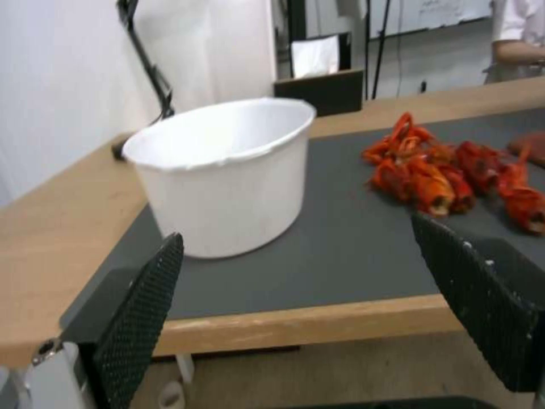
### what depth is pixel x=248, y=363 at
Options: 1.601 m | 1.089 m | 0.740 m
1.089 m

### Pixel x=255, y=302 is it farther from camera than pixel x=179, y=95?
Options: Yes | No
No

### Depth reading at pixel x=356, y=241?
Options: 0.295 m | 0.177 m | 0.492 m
0.295 m

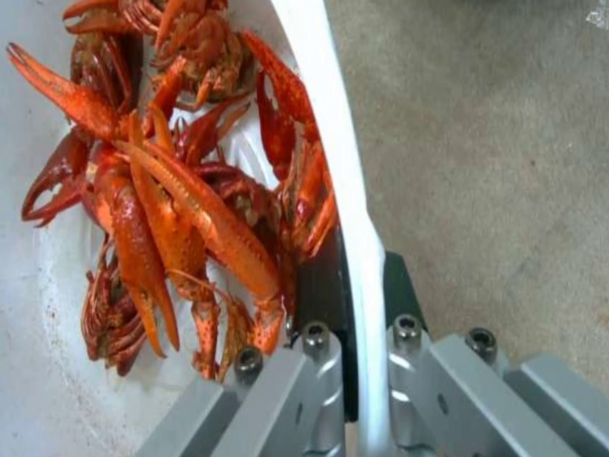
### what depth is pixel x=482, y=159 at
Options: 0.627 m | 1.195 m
0.627 m

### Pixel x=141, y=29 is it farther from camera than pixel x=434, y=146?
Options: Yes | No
No

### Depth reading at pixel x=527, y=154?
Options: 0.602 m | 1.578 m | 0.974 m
0.602 m

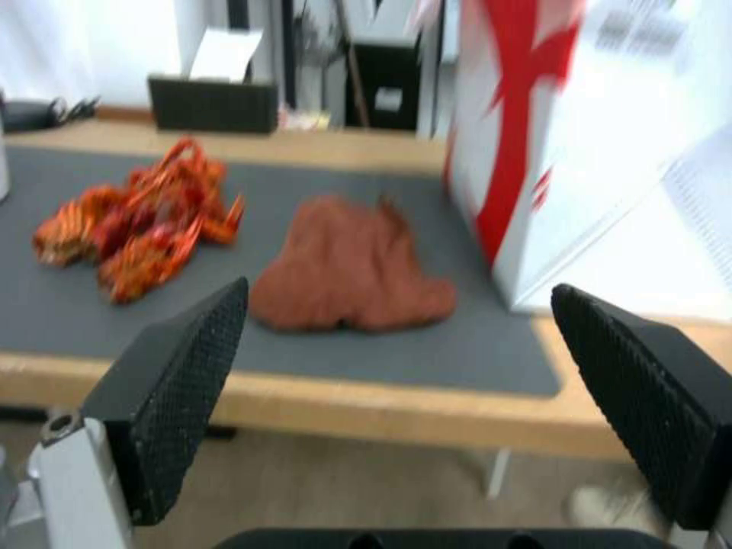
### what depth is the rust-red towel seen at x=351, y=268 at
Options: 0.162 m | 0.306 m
0.306 m

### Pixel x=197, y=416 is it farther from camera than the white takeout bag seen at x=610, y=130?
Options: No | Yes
No

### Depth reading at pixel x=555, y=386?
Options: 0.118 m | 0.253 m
0.253 m

